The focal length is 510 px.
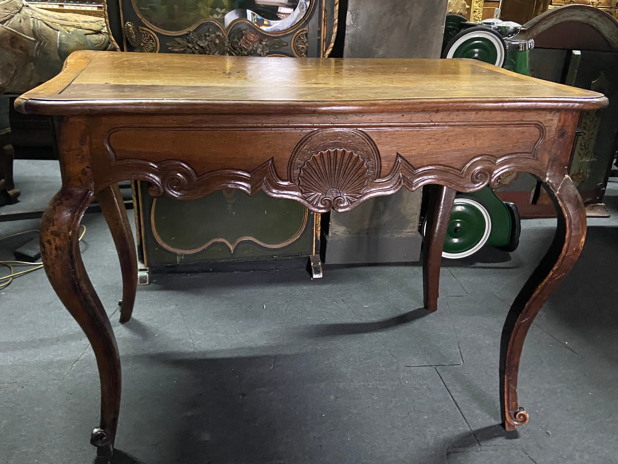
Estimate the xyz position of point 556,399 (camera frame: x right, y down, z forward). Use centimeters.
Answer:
(74, 50, 156)

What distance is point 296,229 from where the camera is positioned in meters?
2.18

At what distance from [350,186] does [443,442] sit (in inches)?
29.7

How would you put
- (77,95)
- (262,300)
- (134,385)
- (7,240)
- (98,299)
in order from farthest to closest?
(7,240), (262,300), (134,385), (98,299), (77,95)

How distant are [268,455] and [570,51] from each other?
2.45 metres

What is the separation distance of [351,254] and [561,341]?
88 cm

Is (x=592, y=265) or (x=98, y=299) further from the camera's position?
(x=592, y=265)

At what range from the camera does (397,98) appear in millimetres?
1064

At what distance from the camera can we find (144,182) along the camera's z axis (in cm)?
208

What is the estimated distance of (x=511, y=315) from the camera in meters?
1.39

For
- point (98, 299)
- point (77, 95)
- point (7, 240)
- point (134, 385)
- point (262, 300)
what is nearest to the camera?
point (77, 95)

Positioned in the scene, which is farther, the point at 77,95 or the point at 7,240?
the point at 7,240

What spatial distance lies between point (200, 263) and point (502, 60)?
1489mm

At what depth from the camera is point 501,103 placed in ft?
3.60

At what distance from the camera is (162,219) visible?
2037 mm

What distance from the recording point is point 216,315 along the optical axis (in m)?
1.90

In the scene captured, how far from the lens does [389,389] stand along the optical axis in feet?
5.13

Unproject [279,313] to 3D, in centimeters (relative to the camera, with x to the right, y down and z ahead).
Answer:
(-11, 31, 193)

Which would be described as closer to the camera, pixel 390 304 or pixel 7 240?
pixel 390 304

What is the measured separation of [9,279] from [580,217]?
206 centimetres

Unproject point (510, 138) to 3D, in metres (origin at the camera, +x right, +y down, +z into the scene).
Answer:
(0.45, -0.21, 1.16)

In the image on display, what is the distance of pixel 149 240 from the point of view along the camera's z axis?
2.06 metres

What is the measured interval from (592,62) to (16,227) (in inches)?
120
